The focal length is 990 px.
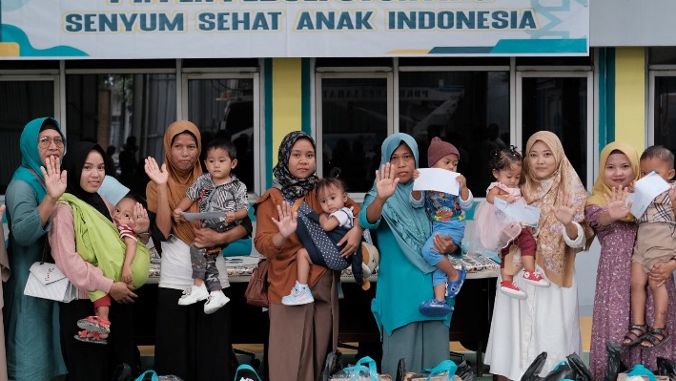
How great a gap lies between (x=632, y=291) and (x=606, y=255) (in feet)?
0.71

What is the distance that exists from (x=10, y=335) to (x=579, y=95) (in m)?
5.51

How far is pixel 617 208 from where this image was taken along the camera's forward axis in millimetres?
4532

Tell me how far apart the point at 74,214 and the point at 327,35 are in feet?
12.3

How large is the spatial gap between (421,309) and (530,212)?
682 mm

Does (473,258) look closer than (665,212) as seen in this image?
No

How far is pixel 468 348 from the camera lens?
21.0ft

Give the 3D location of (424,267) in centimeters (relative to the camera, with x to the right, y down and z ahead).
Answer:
(40, 36, 456)

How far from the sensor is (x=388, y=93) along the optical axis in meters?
8.46

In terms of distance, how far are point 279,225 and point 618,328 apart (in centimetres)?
166

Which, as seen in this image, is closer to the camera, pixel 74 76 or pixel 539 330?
pixel 539 330

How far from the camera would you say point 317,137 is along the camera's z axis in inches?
331

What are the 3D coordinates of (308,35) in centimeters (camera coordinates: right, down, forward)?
(-23, -122, 781)

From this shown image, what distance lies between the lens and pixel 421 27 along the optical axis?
7.81 meters

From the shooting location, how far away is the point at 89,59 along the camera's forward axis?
8.09 meters

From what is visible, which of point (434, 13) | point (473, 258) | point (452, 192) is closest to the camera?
point (452, 192)

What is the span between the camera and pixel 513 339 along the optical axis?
4743 mm

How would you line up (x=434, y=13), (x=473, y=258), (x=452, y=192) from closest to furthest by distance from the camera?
(x=452, y=192), (x=473, y=258), (x=434, y=13)

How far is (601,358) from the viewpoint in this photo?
4.73 meters

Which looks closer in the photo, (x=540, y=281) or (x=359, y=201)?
(x=540, y=281)

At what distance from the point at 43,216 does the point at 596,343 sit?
2646mm

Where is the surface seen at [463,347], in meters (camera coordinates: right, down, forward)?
(0.84, 1.04, 6.58)

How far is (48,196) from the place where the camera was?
4341mm
